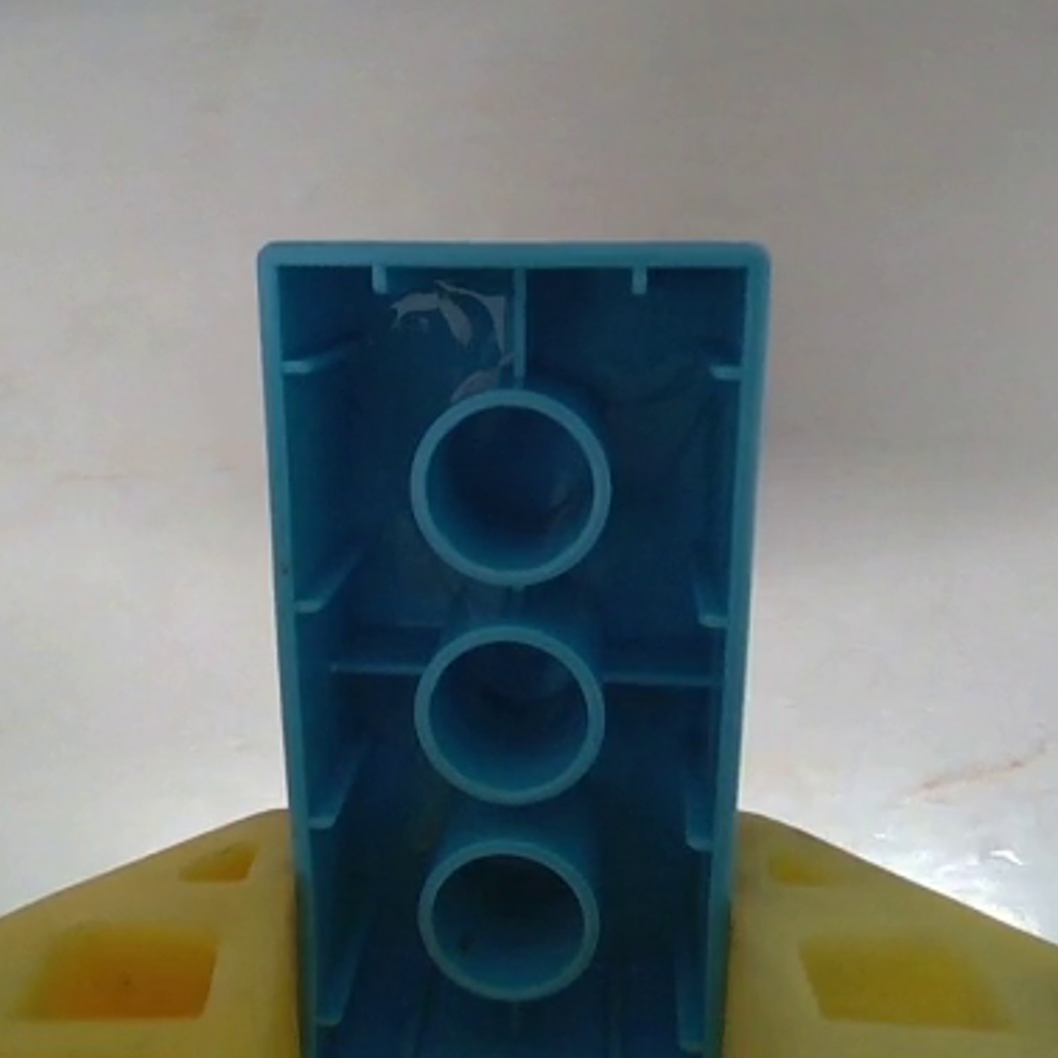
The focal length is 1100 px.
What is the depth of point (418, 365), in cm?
8.6
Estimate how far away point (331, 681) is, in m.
0.08
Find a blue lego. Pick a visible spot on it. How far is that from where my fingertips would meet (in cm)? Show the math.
Where the fingertips would meet: at (514, 877), depth ≈ 9.4 cm
Blue lego: at (513, 429), depth ≈ 8.4 cm
Forward = object depth − fingertip depth = 8.4 − 9.4 = -1.0 cm
Right of the fingertips ≈ 0.0 cm
Down from the fingertips ≈ -3.8 cm
Straight-line distance = √(forward² + right² + down²) = √((-1.0)² + 0.0² + (-3.8)²) = 3.9 cm
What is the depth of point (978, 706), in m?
0.15
